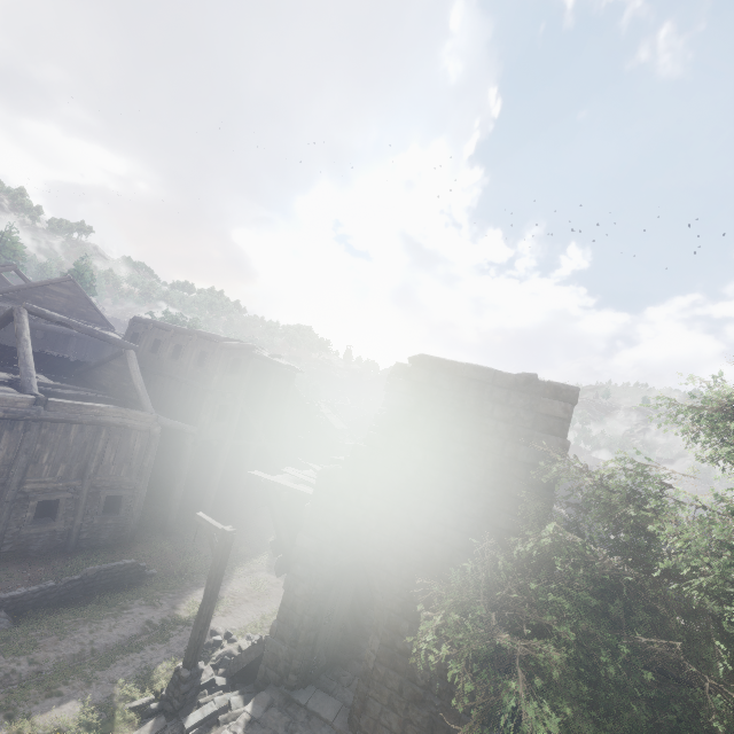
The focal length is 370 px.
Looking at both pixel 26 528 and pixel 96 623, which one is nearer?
pixel 96 623

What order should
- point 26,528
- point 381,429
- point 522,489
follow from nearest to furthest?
point 522,489 < point 381,429 < point 26,528

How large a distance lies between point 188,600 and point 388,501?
32.9 feet

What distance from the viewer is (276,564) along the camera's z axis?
10.6 meters

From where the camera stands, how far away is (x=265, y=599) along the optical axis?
1583 cm

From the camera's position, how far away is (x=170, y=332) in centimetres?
2262

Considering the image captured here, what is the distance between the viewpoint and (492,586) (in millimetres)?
4832

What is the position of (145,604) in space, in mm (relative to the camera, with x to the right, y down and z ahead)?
(-7847, 8414, 12977)

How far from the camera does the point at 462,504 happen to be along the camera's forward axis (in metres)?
9.19

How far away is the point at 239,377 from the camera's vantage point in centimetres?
2195

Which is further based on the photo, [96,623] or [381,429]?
[96,623]

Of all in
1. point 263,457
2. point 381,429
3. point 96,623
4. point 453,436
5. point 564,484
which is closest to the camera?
point 453,436

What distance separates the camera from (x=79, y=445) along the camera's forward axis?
14.8 meters

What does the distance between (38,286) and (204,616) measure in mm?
29585

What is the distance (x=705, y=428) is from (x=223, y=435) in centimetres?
2128

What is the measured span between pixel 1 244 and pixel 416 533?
2387 inches

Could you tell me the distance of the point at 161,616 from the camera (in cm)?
1272

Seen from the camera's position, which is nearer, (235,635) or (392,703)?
(392,703)

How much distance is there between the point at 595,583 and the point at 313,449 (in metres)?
30.7

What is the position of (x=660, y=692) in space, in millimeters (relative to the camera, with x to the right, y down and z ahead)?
(2841, 3153, 3559)

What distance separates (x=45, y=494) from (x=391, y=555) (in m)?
13.6

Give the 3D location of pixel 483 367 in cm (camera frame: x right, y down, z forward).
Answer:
(303, 1, 955)

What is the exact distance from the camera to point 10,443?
12906 mm
